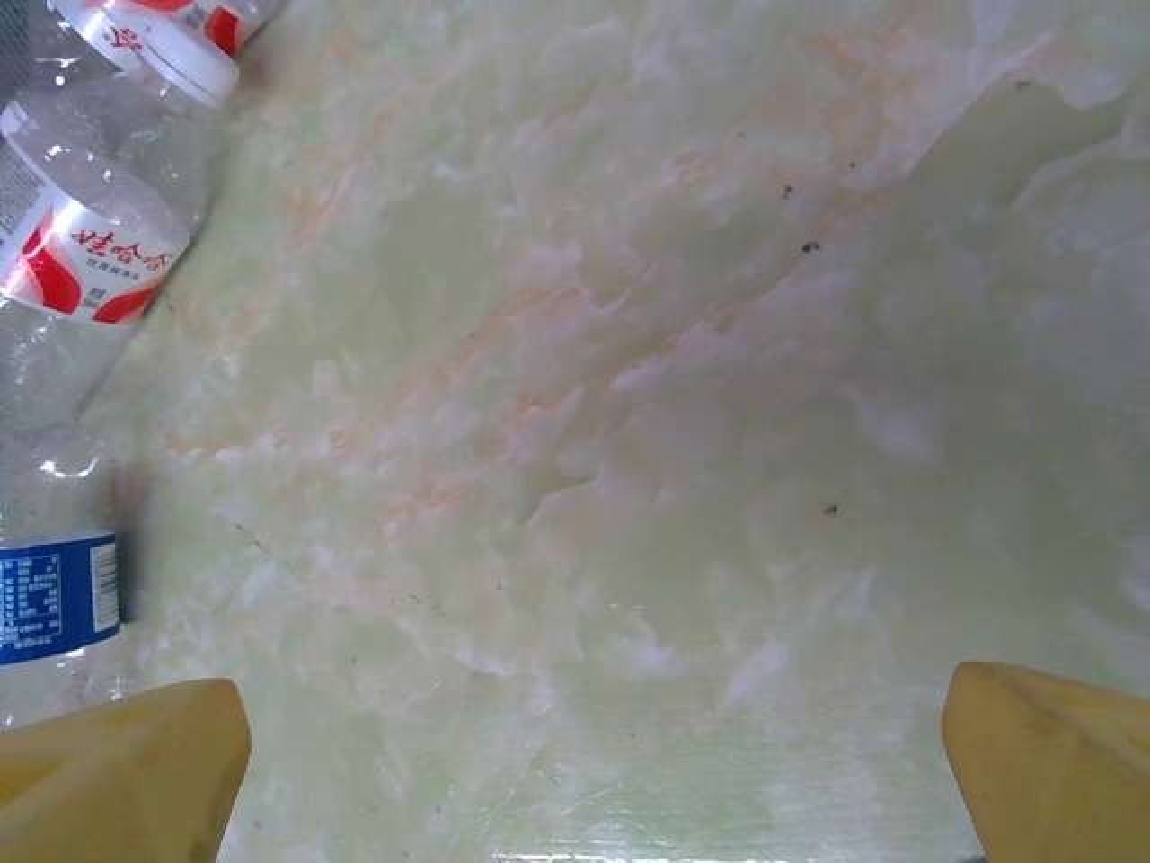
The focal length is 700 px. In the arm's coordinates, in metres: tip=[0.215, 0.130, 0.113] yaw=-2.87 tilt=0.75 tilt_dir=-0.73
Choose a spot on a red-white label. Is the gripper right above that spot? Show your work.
Red-white label: pixel (69, 261)
Where the gripper would land: (769, 630)
Error right in the picture ≈ -0.248 m
Error up in the picture ≈ 0.139 m
Picture right, in the arm's axes = (cos(yaw), sin(yaw)) = (cos(-2.87), sin(-2.87)) = (-0.963, -0.268)
Picture up, in the arm's axes = (-sin(yaw), cos(yaw)) = (0.268, -0.963)
Move = error right × picture right + error up × picture up = -0.248 × (-0.963, -0.268) + 0.139 × (0.268, -0.963) = (0.276, -0.067) m
Goal = tip + move = (0.215, 0.130) + (0.276, -0.067) = (0.491, 0.063) m
Length of the move = √(0.276² + (-0.067)²) = 0.284 m
Lined up (within 0.02 m)? 0.284 ≥ 0.02, so no
